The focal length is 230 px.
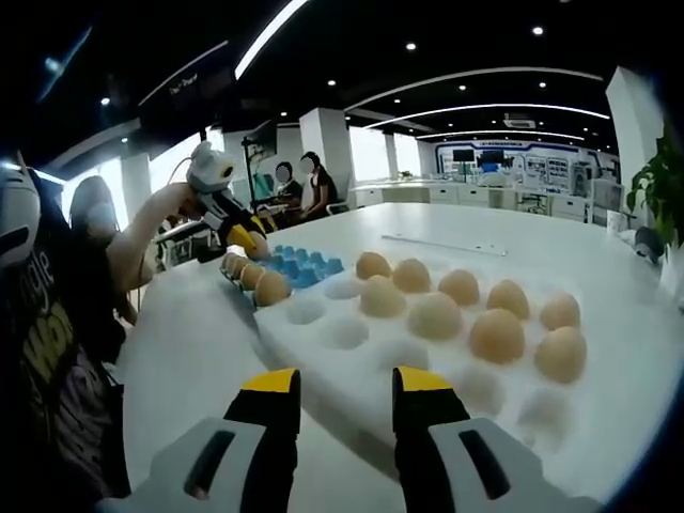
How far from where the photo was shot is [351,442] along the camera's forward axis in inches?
4.17

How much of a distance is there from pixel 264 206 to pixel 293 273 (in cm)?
198.8

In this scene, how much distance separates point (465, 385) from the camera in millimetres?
104

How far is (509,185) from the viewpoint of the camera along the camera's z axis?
2025 mm

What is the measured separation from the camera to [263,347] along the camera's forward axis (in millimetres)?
207

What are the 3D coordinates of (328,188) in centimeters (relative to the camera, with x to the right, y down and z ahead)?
(-17.3, -77.4, 222.3)

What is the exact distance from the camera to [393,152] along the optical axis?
5.540 m

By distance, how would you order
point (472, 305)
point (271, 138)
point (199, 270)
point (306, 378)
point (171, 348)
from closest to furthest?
point (306, 378), point (472, 305), point (171, 348), point (199, 270), point (271, 138)

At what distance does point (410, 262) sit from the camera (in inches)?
8.89

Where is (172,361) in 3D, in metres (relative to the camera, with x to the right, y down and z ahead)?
(-0.194, 0.110, 0.180)

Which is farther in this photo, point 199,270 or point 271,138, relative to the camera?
point 271,138

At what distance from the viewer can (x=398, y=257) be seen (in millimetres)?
401

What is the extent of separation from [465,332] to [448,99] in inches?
215.44

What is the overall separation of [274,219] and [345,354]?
227.2 cm

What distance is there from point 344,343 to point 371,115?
6035mm

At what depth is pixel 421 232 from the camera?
0.547m

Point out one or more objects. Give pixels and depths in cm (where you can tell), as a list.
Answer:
- blue tray (305, 265)
- white tray (320, 374): 13.7 cm
- desk (321, 237)

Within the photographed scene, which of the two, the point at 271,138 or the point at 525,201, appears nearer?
the point at 271,138
